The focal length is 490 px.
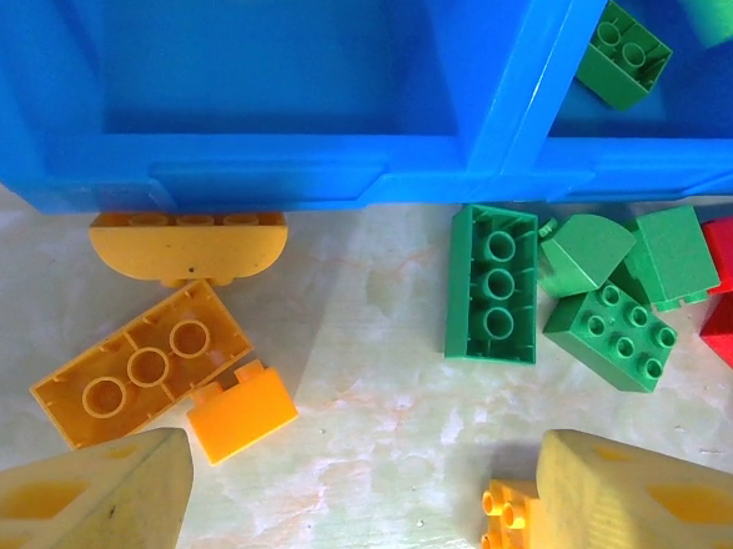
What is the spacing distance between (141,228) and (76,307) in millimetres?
49

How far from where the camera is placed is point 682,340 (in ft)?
0.805

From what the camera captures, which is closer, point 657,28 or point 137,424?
point 137,424

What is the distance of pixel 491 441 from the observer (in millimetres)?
212

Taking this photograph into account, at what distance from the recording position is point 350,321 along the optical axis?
206 millimetres

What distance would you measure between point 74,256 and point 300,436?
0.364ft

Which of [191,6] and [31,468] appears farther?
[191,6]

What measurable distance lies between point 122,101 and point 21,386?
0.116 metres

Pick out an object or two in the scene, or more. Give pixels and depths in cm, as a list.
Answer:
- small yellow lego [510, 533]: 18.7 cm

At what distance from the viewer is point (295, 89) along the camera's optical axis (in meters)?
0.215

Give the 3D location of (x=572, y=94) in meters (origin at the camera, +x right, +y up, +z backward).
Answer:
(0.106, 0.093, -0.252)

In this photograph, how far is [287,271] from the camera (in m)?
0.203

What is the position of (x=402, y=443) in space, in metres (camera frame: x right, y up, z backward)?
(0.015, -0.069, -0.202)

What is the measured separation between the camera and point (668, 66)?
0.261m

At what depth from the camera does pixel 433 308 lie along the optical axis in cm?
21.6

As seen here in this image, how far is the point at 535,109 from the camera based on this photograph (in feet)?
0.502

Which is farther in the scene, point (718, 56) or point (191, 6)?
point (718, 56)

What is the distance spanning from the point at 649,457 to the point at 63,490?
90 millimetres
